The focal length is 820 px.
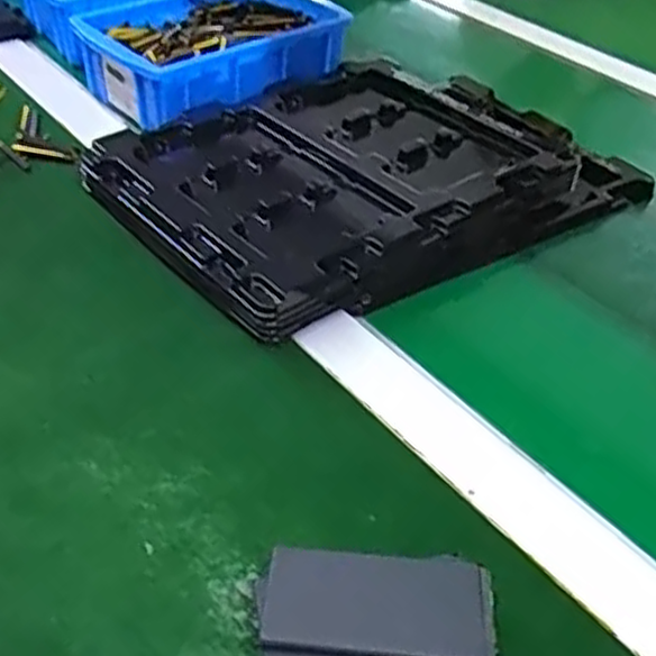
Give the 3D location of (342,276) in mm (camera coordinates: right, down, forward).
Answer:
(8, -29, 461)

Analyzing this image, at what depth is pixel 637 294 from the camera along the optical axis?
0.502 meters

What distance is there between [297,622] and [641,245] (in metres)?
0.360

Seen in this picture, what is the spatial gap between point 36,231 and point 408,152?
25.8 cm

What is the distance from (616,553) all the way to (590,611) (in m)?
0.038

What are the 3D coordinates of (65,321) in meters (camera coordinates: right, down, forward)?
(-0.153, -0.004, 0.474)

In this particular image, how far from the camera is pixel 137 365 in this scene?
1.445ft

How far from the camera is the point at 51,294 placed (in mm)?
491

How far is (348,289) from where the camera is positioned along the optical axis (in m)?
0.461

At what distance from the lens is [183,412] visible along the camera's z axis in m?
0.415

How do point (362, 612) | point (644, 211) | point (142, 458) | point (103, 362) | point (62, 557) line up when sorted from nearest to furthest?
point (362, 612) → point (62, 557) → point (142, 458) → point (103, 362) → point (644, 211)

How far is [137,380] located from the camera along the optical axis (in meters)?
0.431

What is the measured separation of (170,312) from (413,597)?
23.0 centimetres

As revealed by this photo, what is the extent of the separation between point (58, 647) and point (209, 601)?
6.1 centimetres

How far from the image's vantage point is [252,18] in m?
0.701

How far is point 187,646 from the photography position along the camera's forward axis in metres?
0.321

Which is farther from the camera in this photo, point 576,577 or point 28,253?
point 28,253

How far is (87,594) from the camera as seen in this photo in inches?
13.29

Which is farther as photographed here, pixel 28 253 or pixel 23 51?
pixel 23 51

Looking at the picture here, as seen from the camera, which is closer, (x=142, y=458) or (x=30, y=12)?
(x=142, y=458)

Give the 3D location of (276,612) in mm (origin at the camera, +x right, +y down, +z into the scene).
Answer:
(-19, 108, 307)

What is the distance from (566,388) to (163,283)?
0.242m

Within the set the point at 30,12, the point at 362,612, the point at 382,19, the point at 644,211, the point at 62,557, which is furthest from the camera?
the point at 382,19
